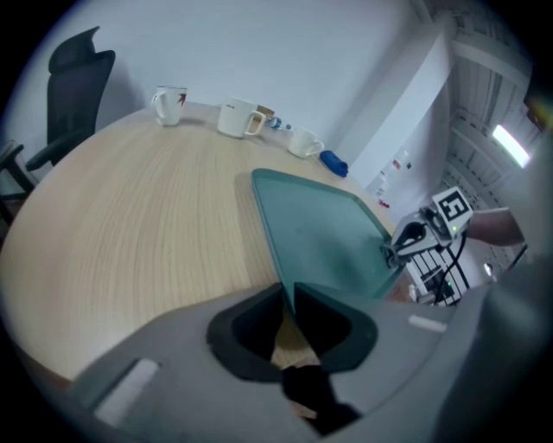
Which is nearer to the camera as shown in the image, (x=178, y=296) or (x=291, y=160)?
(x=178, y=296)

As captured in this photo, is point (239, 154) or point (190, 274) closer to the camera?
point (190, 274)

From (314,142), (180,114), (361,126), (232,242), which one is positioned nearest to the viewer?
(232,242)

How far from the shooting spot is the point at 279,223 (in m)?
0.16

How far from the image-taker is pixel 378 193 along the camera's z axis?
1424 millimetres

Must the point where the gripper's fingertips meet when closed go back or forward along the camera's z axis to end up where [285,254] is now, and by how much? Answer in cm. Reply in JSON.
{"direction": "forward", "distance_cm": 3.0}

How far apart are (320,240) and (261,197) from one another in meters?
0.10

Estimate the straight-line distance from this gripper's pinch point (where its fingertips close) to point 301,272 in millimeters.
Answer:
30

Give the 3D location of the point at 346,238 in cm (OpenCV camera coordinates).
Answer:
(11.1, 3.1, 20.0)

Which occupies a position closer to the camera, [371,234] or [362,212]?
[371,234]

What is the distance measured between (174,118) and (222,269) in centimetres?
37.9

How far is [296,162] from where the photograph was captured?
1.210 ft

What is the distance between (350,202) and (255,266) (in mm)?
314

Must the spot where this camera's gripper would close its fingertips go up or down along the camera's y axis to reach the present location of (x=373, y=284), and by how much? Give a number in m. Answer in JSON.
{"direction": "down", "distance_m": 0.045}

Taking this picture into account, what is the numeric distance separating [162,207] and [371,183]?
183.5 cm

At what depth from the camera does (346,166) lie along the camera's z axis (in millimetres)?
476

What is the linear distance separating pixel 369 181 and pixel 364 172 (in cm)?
20.9

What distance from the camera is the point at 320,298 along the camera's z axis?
7.4 cm

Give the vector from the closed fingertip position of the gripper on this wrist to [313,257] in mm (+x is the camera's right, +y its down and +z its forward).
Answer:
(33, -8, 40)

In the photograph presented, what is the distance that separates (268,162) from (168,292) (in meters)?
0.28

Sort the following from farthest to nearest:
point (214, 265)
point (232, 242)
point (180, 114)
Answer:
point (180, 114), point (232, 242), point (214, 265)

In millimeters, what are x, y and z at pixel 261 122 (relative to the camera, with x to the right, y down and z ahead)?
(-46, -249, 287)

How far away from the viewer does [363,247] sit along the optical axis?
205mm

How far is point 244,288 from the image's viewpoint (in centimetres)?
9.6

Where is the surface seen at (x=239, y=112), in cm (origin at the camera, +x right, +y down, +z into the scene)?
(-9.5, -26.0, 25.5)

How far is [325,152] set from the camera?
0.54 m

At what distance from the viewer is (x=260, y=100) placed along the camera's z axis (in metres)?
0.63
